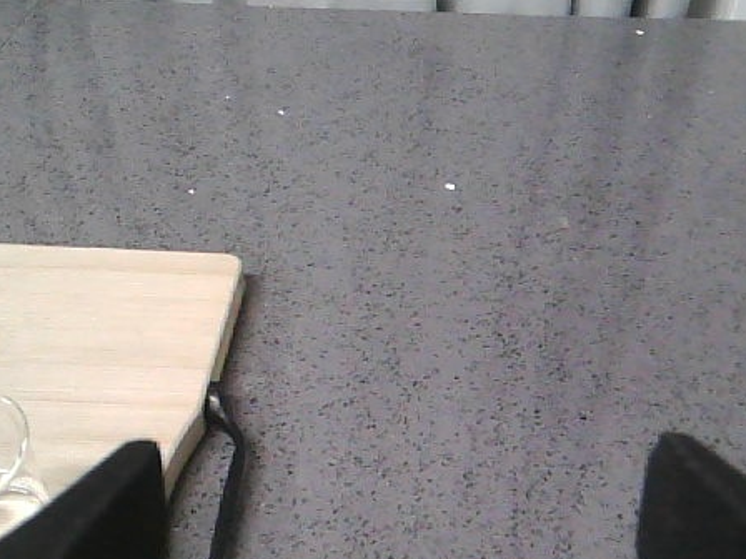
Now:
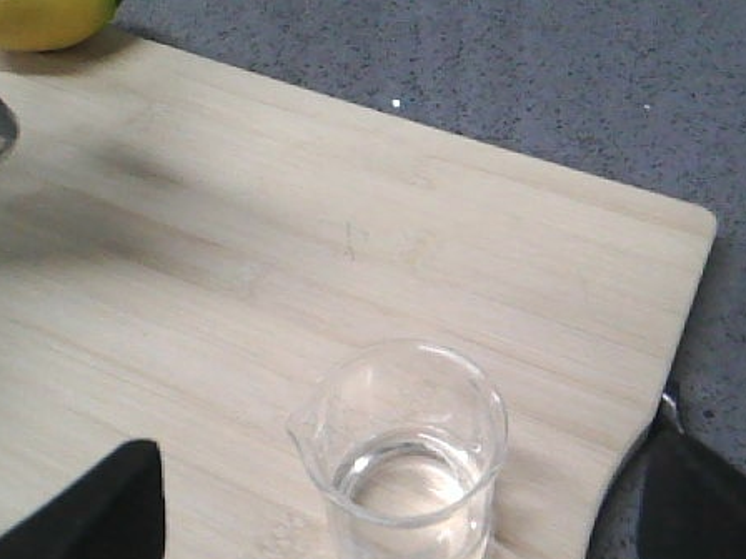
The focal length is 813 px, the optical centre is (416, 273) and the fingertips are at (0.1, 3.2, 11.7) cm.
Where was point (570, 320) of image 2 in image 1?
[128, 360]
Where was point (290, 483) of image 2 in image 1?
out of view
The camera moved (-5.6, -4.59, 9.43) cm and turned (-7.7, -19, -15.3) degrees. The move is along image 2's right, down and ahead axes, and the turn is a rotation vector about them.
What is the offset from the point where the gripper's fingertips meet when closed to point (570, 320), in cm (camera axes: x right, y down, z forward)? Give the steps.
In image 1: (128, 360)
Lens distortion: small
Corrected for the turn = (128, 360) rotated by (7.7, 19, 15.3) degrees = (409, 209)
Parallax in x = 409 - 570 = -161 px
Pixels from centre = 409 - 416 = -7 px
Depth = (focal length * move right - pixels from centre * move ahead) / parallax = (813 * (-5.6) - (-7) * 9.43) / (-161) = (-4552.8 - (-66.01)) / (-161) = -4486.79 / (-161) = 27.9 cm
Right of the camera = (x - centre x) * depth / focal length = (570 - 416) * 27.9 / 813 = 5.3 cm
Down from the camera = (y - centre y) * depth / focal length = (320 - 273) * 27.9 / 813 = 1.6 cm
Offset = (right, down, depth) - fingertips = (5.3, 1.6, 27.9) - (0.1, 3.2, 11.7) = (5.2, -1.6, 16.2) cm
Between the fingers? no
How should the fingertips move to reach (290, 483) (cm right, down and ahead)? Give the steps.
In image 1: out of view, so can't triangulate
Depth ~ 24.7 cm
Right of the camera = (x - centre x) * depth / focal length = (290 - 416) * 24.7 / 813 = -3.8 cm
Down from the camera = (y - centre y) * depth / focal length = (483 - 273) * 24.7 / 813 = 6.4 cm
Offset = (right, down, depth) - fingertips = (-3.8, 6.4, 24.7) - (0.1, 3.2, 11.7) = (-3.9, 3.2, 13.0) cm
Between the fingers? no
